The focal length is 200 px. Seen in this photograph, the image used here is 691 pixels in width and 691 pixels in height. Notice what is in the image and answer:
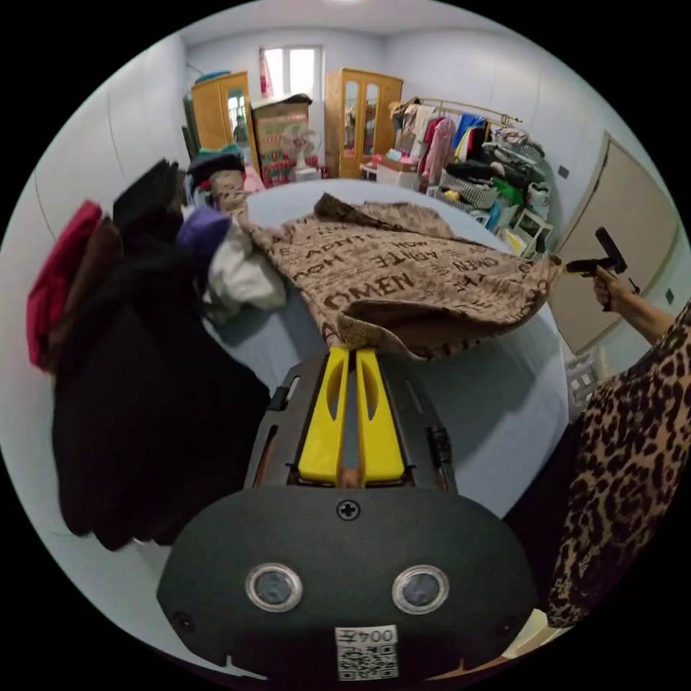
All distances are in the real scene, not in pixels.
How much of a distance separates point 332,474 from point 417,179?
297.2 centimetres

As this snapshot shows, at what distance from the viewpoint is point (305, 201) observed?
53.5 centimetres

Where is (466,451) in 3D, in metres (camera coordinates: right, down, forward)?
(0.157, 0.130, 0.225)

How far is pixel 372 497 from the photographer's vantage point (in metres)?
0.049

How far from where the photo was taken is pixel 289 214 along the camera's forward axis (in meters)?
0.481

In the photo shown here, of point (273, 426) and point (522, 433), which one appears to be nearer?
point (273, 426)

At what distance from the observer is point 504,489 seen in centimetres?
19.5

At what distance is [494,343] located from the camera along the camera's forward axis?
0.996ft

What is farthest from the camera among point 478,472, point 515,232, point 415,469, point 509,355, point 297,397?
point 515,232

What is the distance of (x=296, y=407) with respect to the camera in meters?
0.082

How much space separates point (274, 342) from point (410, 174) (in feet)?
9.101

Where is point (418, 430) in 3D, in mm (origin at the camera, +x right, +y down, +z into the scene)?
(28, 30, 75)

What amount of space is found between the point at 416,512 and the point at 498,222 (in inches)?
92.13

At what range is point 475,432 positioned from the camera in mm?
237

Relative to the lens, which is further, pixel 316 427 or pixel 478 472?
pixel 478 472

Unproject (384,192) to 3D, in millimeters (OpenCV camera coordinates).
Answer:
(136, -596, 617)

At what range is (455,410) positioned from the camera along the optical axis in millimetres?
250

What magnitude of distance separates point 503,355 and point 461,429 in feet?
0.536

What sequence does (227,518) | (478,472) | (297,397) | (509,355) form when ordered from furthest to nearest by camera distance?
1. (509,355)
2. (478,472)
3. (297,397)
4. (227,518)

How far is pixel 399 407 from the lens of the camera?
0.084m

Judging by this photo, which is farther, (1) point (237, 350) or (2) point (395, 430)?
(1) point (237, 350)

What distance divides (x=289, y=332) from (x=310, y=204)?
484 millimetres

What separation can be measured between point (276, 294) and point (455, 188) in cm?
195.3
